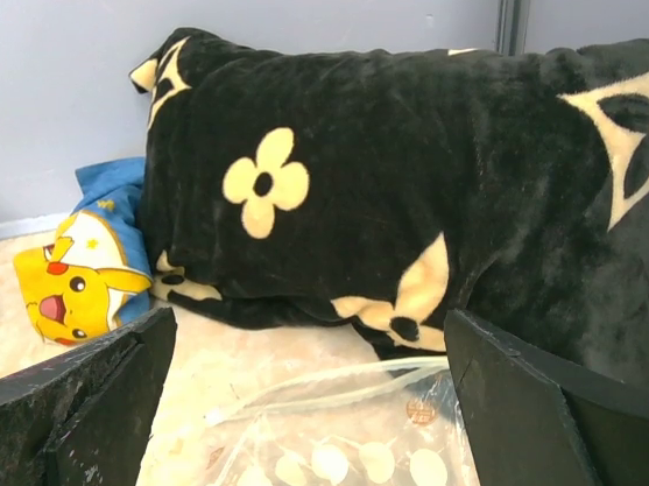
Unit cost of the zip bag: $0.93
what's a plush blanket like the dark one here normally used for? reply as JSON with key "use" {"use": "keeping warm"}
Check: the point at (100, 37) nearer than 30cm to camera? no
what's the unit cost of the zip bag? $0.93
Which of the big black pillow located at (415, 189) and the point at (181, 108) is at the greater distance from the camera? The more distant is the point at (181, 108).
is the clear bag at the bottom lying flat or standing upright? lying flat
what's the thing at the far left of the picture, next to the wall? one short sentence It's a blue and yellow cloth with a Pikachu print.
